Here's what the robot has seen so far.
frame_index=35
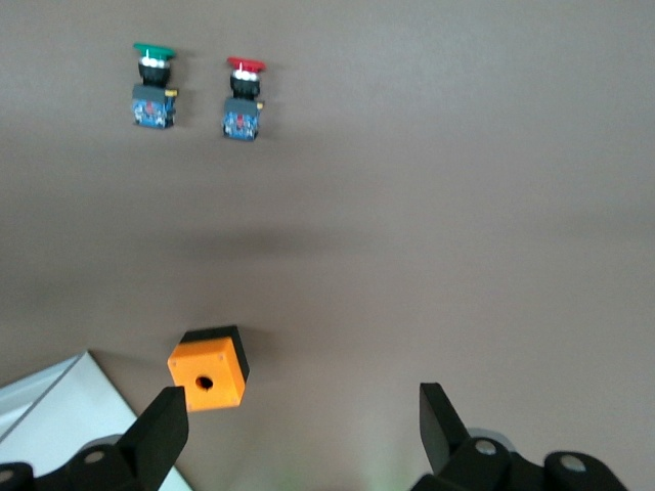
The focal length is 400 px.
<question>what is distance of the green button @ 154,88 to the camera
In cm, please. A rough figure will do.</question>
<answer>40 centimetres, roughly.</answer>
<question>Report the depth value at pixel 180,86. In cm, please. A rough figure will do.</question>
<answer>Maybe 42 centimetres.</answer>
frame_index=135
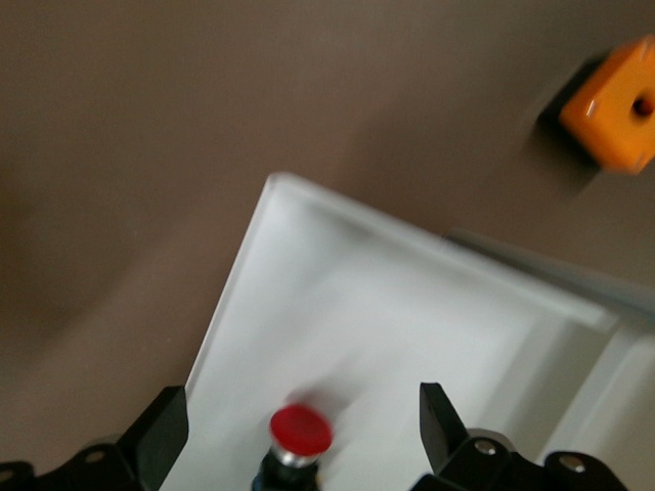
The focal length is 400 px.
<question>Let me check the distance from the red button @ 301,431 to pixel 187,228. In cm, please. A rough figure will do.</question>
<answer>Approximately 21 centimetres.</answer>
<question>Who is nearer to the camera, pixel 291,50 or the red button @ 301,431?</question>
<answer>That's the red button @ 301,431.</answer>
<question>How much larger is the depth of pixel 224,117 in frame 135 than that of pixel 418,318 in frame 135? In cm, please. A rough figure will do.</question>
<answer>10 centimetres farther.</answer>
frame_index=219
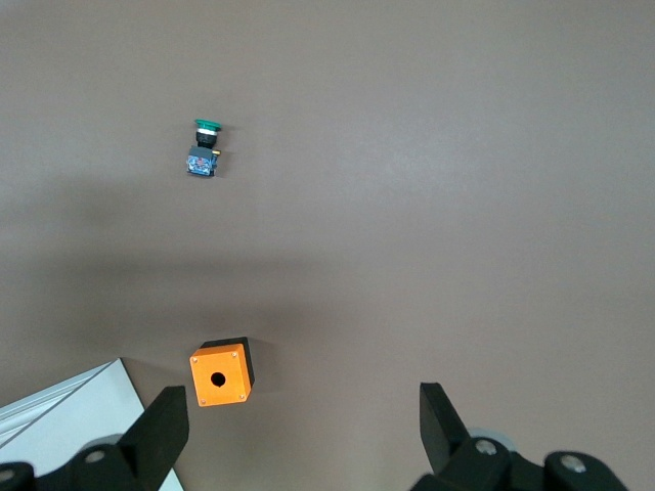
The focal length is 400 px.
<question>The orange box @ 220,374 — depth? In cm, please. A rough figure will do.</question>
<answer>59 centimetres, roughly.</answer>
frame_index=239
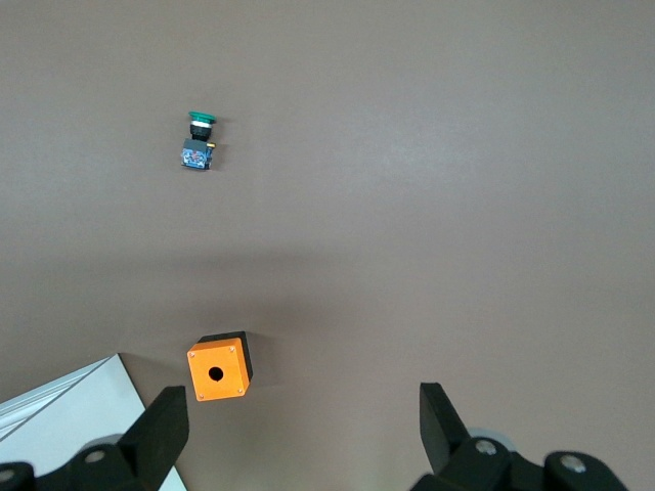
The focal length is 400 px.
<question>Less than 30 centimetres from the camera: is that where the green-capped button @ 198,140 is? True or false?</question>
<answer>False</answer>
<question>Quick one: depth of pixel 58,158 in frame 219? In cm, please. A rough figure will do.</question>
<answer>Somewhere near 60 centimetres.</answer>
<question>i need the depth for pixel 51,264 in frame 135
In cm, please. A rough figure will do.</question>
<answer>Its depth is about 36 centimetres.</answer>
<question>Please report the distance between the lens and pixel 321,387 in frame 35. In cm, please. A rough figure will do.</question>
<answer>About 56 centimetres.</answer>
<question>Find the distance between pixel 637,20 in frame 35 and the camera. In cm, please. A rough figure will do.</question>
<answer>Roughly 39 centimetres from the viewpoint.</answer>
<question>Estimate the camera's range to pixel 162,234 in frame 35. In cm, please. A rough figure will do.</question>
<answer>Estimated at 48 centimetres.</answer>
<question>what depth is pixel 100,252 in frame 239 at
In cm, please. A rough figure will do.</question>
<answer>The camera is 62 centimetres from pixel 100,252 in frame 239.</answer>
